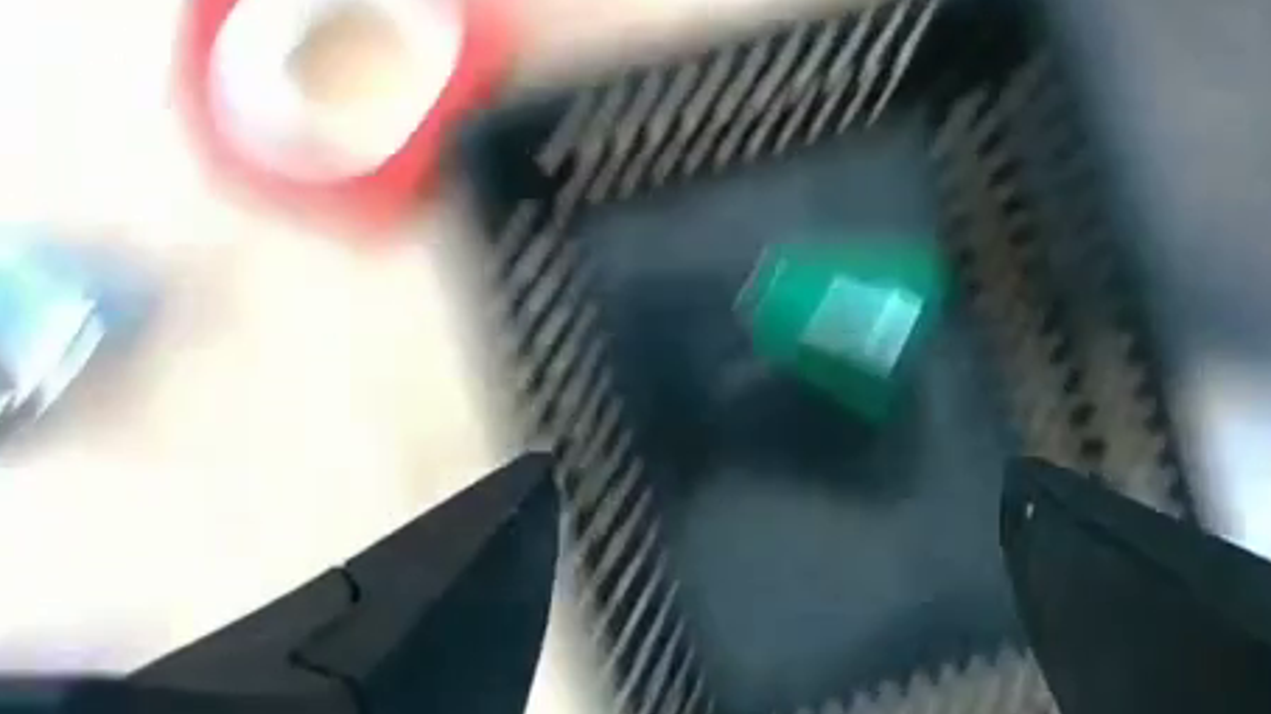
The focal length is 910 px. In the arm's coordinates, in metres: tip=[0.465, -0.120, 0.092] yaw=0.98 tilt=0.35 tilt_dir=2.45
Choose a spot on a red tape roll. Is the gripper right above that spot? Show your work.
Red tape roll: at (362, 194)
Going straight down, the gripper lands at: (735, 416)
Error right in the image ≈ -0.084 m
Error up in the image ≈ 0.051 m
Image right, in the arm's axes = (cos(yaw), sin(yaw)) = (cos(0.98), sin(0.98)) = (0.557, 0.830)
Image up, in the arm's axes = (-sin(yaw), cos(yaw)) = (-0.830, 0.557)
Move = error right × image right + error up × image up = -0.084 × (0.557, 0.830) + 0.051 × (-0.830, 0.557) = (-0.089, -0.041) m
New position = tip + move = (0.465, -0.120) + (-0.089, -0.041) = (0.376, -0.161) m
Length of the move = √((-0.089)² + (-0.041)²) = 0.098 m
Lined up (within 0.02 m)? 0.098 ≥ 0.02, so no
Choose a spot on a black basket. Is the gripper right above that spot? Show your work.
Black basket: at (835, 709)
Going straight down, the gripper lands at: (735, 416)
Error right in the image ≈ 0.023 m
Error up in the image ≈ -0.067 m
Image right, in the arm's axes = (cos(yaw), sin(yaw)) = (cos(0.98), sin(0.98)) = (0.557, 0.830)
Image up, in the arm's axes = (-sin(yaw), cos(yaw)) = (-0.830, 0.557)
Move = error right × image right + error up × image up = 0.023 × (0.557, 0.830) + (-0.067) × (-0.830, 0.557) = (0.068, -0.018) m
New position = tip + move = (0.465, -0.120) + (0.068, -0.018) = (0.533, -0.138) m
Length of the move = √(0.068² + (-0.018)²) = 0.070 m
Lined up (within 0.02 m)? 0.070 ≥ 0.02, so no
